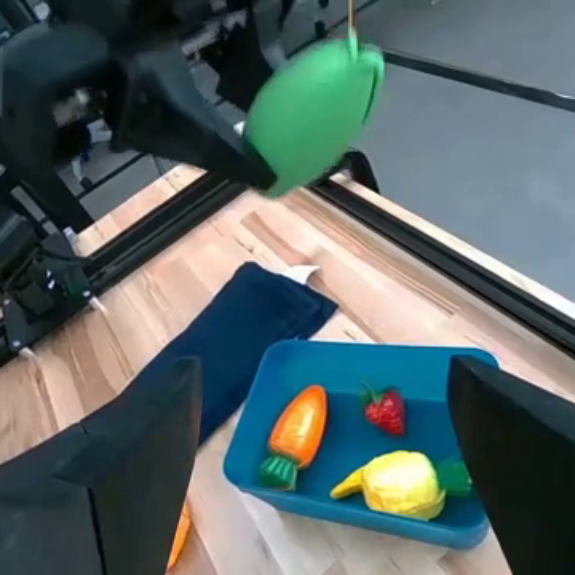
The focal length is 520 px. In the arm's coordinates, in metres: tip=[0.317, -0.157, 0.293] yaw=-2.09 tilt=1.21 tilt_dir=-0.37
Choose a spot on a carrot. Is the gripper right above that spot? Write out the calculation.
Carrot: at (294, 440)
Going straight down, the gripper lands: below the picture
Offset right in the picture ≈ -0.102 m
Offset up in the picture ≈ 0.150 m
Picture right, in the arm's axes = (cos(yaw), sin(yaw)) = (cos(-2.09), sin(-2.09)) = (-0.496, -0.868)
Picture up, in the arm's axes = (-sin(yaw), cos(yaw)) = (0.868, -0.496)
Move = offset right · picture right + offset up · picture up = -0.102 · (-0.496, -0.868) + 0.150 · (0.868, -0.496) = (0.181, 0.014) m
New position = tip + move = (0.317, -0.157) + (0.181, 0.014) = (0.498, -0.143) m
Length of the move = √(0.181² + 0.014²) = 0.182 m
Lined up (within 0.02 m)? 0.182 ≥ 0.02, so no
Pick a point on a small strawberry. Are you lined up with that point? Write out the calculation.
Small strawberry: at (384, 401)
Going straight down, the gripper lands: below the picture
Offset right in the picture ≈ -0.028 m
Offset up in the picture ≈ 0.170 m
Picture right, in the arm's axes = (cos(yaw), sin(yaw)) = (cos(-2.09), sin(-2.09)) = (-0.496, -0.868)
Picture up, in the arm's axes = (-sin(yaw), cos(yaw)) = (0.868, -0.496)
Move = offset right · picture right + offset up · picture up = -0.028 · (-0.496, -0.868) + 0.170 · (0.868, -0.496) = (0.161, -0.060) m
New position = tip + move = (0.317, -0.157) + (0.161, -0.060) = (0.478, -0.217) m
Length of the move = √(0.161² + (-0.060)²) = 0.172 m
Lined up (within 0.02 m)? 0.172 ≥ 0.02, so no
